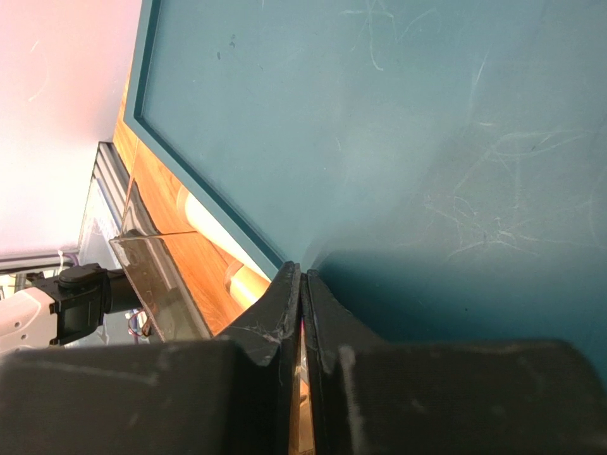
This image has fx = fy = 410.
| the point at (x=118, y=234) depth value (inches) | 26.9 |
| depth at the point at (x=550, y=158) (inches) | 3.5 |
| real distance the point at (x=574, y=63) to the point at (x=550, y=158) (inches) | 0.8 |
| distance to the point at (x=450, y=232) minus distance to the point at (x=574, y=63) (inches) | 1.0 |
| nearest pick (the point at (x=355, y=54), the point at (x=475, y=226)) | point at (x=475, y=226) |
